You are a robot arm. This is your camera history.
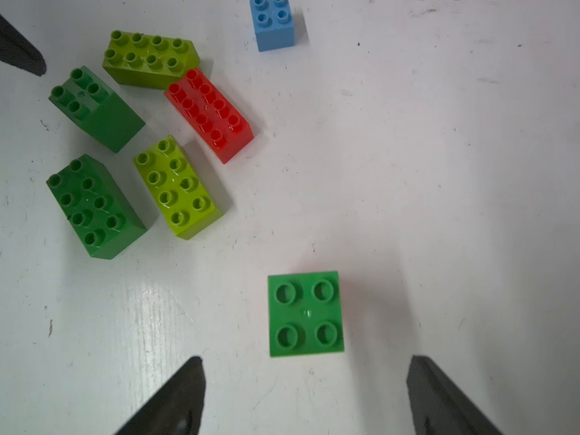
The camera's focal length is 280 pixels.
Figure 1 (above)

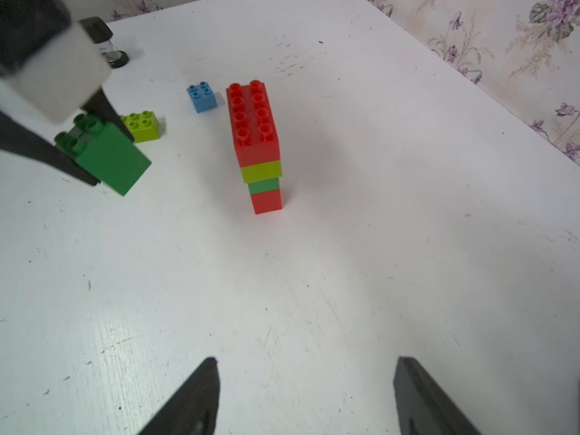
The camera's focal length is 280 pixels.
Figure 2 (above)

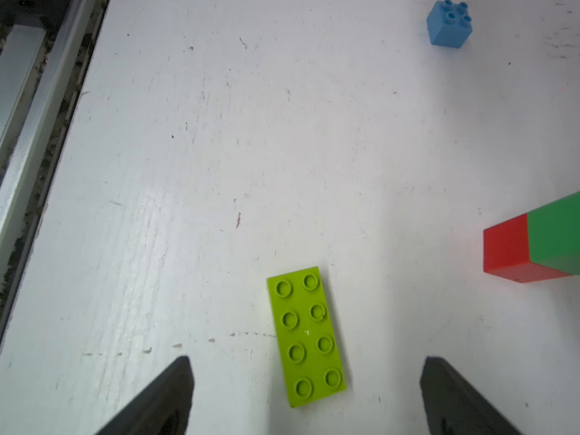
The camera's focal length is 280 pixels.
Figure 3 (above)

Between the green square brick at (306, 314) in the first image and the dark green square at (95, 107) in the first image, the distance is 0.191 meters.
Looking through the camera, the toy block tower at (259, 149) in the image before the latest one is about 0.211 meters away.
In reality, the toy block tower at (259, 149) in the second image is 0.033 meters wide.
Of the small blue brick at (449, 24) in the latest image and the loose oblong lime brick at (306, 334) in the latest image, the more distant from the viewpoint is the small blue brick.
